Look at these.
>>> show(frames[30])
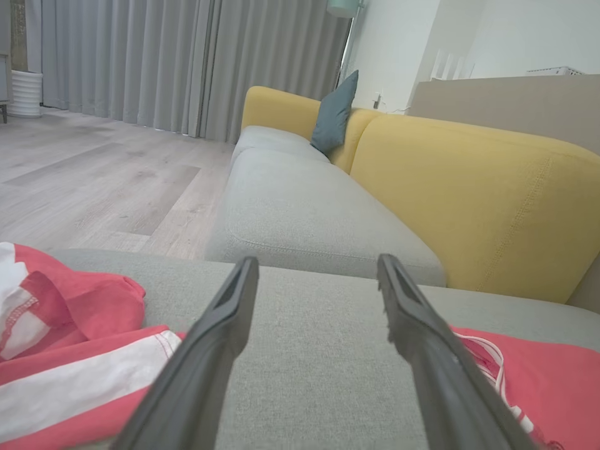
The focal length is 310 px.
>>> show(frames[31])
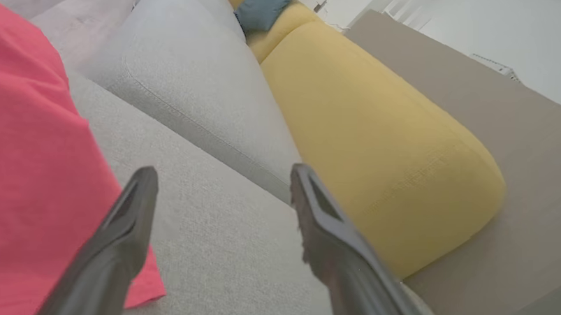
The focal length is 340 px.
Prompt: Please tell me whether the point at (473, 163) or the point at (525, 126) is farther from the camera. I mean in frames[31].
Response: the point at (525, 126)

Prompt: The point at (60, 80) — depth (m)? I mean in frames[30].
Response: 3.19 m

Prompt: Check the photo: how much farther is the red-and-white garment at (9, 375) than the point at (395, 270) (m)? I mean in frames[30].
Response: 0.10 m

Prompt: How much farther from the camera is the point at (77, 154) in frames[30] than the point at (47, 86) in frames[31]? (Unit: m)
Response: 1.82 m

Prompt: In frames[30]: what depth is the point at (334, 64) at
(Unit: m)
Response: 3.47 m

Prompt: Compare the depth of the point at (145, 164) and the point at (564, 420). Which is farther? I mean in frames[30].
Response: the point at (145, 164)

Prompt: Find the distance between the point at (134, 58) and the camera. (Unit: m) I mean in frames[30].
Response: 3.19 m

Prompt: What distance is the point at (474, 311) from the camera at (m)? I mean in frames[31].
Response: 0.85 m

